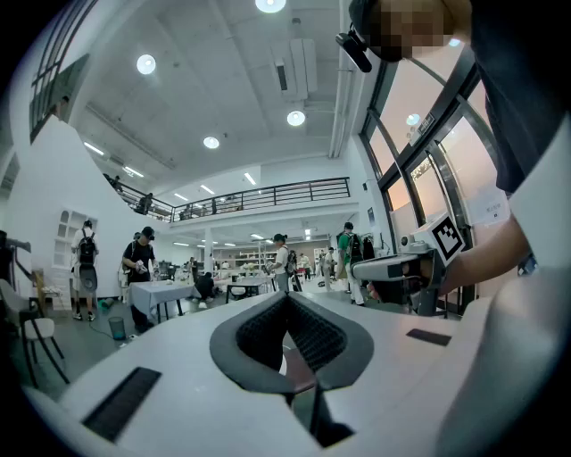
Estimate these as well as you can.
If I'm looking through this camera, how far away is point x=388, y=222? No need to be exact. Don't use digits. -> three hundred centimetres
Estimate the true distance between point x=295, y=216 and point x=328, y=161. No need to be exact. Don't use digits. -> two hundred eighty-six centimetres
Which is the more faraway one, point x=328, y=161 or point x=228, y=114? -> point x=328, y=161
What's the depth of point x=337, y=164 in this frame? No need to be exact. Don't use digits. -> five hundred nine centimetres
